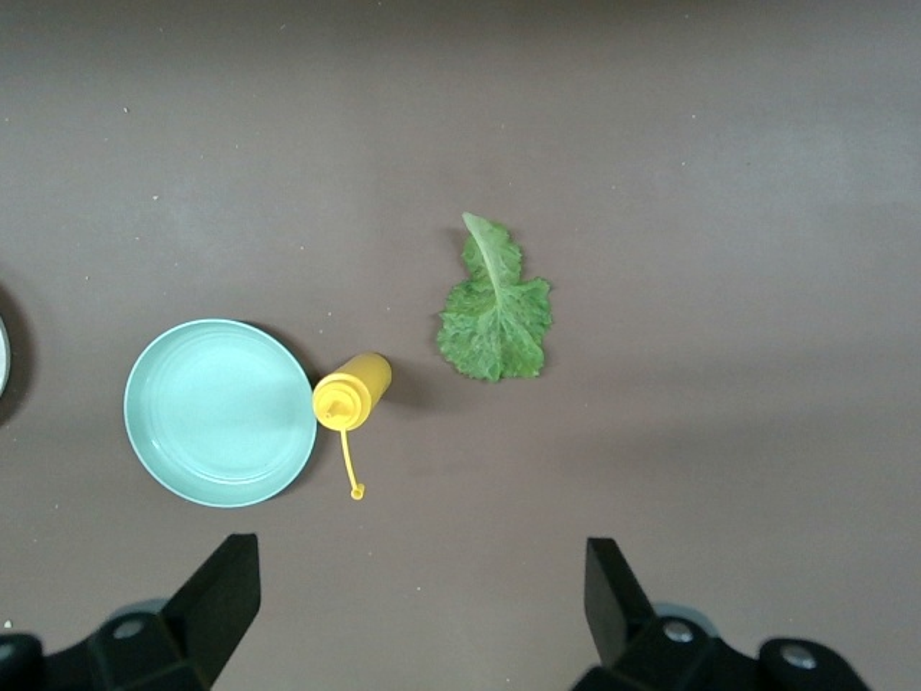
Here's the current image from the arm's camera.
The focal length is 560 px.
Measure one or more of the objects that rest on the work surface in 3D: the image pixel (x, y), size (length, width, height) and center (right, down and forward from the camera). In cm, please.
1. yellow squeeze bottle: [344, 399]; [9.6, 4.5, 15.6]; [-9.2, 5.8, 51.0] cm
2. green lettuce leaf: [495, 323]; [15.3, 10.8, 3.7]; [3.9, -3.9, 55.5] cm

